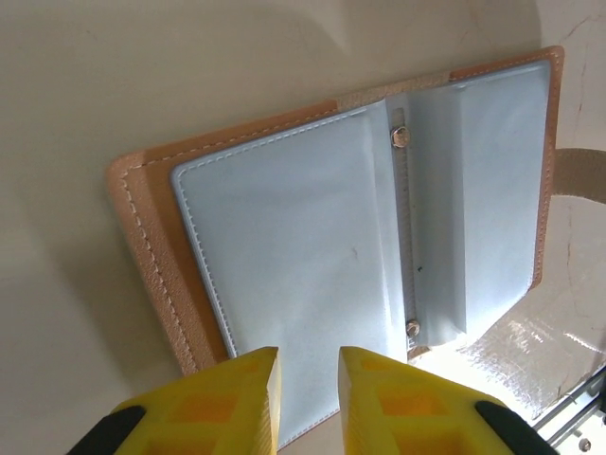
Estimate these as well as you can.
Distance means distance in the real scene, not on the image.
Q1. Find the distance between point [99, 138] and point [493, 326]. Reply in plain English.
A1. The estimated distance from point [493, 326] to point [99, 138] is 179 millimetres.

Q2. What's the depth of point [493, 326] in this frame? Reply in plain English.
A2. Point [493, 326] is at a depth of 176 millimetres.

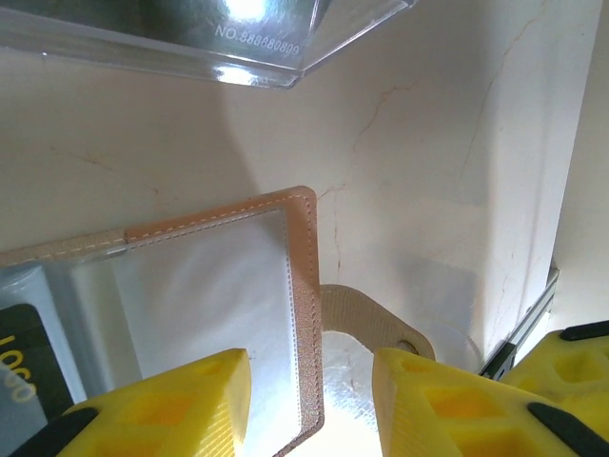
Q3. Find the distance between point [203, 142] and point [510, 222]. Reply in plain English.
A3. The estimated distance from point [510, 222] to point [203, 142] is 311 millimetres.

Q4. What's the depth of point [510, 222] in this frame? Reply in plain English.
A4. Point [510, 222] is at a depth of 332 millimetres.

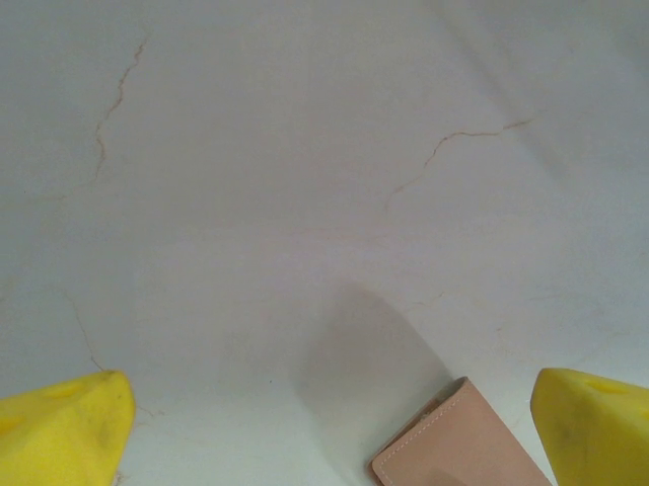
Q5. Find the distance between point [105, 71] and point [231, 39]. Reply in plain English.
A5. The estimated distance from point [231, 39] to point [105, 71] is 84 millimetres.

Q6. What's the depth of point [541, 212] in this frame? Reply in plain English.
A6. Point [541, 212] is at a depth of 263 millimetres.

